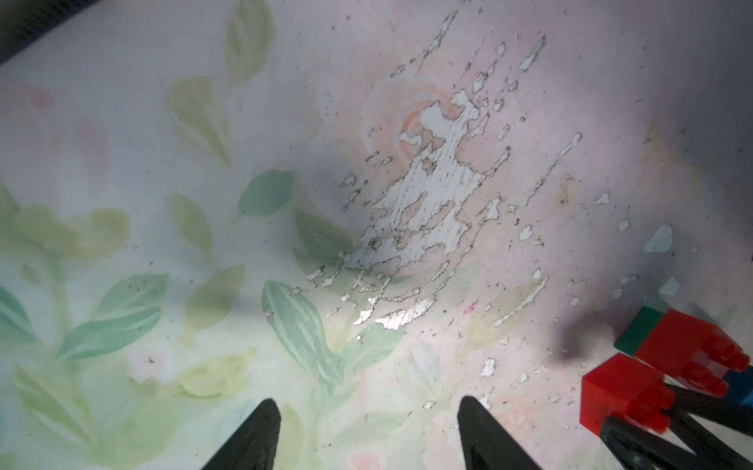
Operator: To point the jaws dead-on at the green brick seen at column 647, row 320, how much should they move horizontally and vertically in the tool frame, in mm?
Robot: Right by 177 mm / down by 23 mm
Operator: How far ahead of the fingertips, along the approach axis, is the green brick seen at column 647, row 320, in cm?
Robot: 6.8 cm
